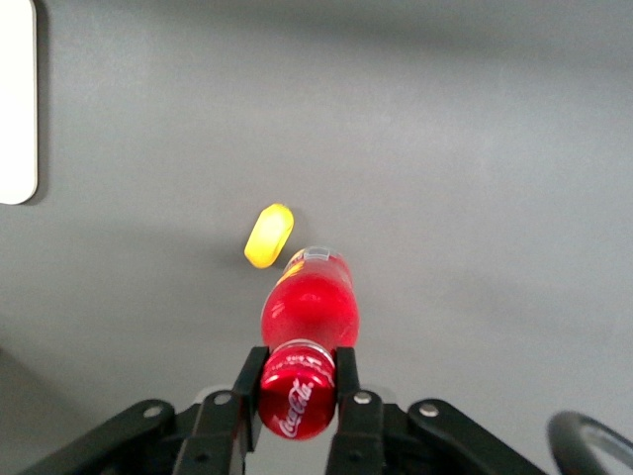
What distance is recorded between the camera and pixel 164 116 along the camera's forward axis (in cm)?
46.6

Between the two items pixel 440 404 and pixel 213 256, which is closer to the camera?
pixel 440 404

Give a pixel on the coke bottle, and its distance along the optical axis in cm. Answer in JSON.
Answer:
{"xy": [306, 308], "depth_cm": 16.4}

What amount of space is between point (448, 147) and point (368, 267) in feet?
0.587

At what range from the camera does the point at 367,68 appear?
0.449 m

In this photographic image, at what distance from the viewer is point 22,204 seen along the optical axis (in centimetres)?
49.2

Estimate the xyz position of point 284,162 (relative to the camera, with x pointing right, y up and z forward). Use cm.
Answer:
(-4.5, 9.3, 47.3)

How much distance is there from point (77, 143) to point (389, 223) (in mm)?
405

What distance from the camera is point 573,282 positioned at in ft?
1.625

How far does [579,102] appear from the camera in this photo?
17.78 inches

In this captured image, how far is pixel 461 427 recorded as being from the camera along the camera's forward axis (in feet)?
0.306

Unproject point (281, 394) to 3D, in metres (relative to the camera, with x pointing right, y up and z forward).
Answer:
(-0.012, -0.048, 0.117)

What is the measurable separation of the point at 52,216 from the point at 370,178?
41.5 centimetres

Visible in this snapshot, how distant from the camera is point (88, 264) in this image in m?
0.505

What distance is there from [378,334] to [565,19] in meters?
0.440

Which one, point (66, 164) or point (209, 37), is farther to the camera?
point (66, 164)

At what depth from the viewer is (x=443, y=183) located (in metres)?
0.473

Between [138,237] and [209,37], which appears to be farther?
[138,237]
